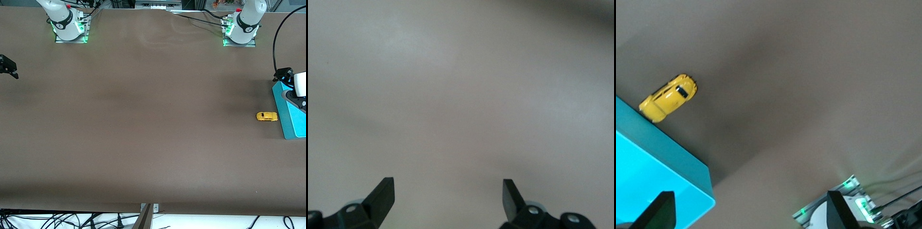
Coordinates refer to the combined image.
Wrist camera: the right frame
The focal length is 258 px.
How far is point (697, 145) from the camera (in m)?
0.53
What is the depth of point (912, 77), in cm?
59.0
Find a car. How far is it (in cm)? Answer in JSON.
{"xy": [667, 98], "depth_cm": 43.9}
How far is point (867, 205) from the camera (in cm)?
69.6
